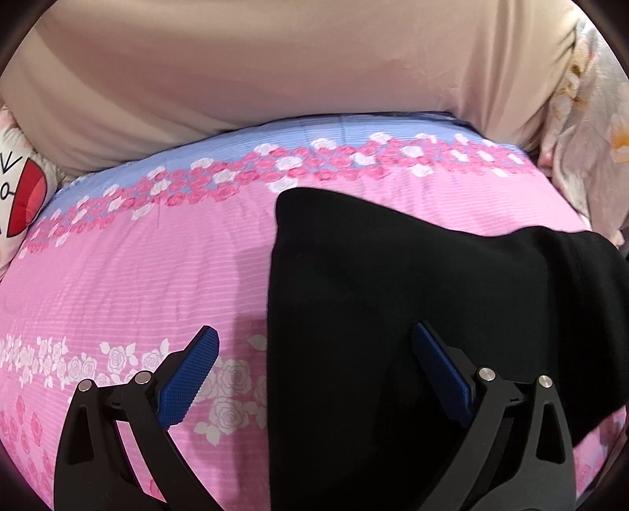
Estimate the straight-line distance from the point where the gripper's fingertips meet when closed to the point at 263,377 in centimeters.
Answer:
5.6

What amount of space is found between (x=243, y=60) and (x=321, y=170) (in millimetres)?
200

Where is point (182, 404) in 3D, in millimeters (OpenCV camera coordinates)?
(-50, 57, 70)

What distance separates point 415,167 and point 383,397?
30.1 cm

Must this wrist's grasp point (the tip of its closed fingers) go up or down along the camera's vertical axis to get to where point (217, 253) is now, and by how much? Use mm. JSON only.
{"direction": "up", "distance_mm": 37}

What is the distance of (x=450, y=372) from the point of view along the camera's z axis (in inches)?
3.01

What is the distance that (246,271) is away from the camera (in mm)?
198

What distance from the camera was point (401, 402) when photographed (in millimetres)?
104

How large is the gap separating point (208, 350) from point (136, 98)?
42.2 cm

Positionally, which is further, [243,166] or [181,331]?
[243,166]

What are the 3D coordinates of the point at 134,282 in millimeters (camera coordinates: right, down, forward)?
(-175, 26, 189)

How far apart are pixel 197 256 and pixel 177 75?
0.282 meters

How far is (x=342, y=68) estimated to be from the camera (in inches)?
10.94

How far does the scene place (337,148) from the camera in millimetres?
343

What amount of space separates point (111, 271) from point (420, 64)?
0.519 metres

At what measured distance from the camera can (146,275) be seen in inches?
7.66

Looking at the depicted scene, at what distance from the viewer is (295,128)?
0.387m

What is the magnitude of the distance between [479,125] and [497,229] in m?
0.344

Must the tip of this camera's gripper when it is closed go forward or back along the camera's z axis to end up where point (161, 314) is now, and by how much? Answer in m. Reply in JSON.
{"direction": "forward", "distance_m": 0.038}

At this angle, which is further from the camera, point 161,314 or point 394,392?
point 161,314

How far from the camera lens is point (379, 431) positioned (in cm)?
9.7

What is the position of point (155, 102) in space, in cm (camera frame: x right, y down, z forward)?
(-26.2, -25.5, 27.8)

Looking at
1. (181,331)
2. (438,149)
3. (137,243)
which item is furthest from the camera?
(438,149)

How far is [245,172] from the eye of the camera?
30.8 centimetres

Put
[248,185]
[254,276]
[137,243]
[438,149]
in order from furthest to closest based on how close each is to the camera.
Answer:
[438,149] → [248,185] → [137,243] → [254,276]

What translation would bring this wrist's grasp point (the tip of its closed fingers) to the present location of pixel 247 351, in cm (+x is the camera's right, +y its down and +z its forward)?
(-4.5, 3.1, 2.2)

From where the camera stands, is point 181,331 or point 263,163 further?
point 263,163
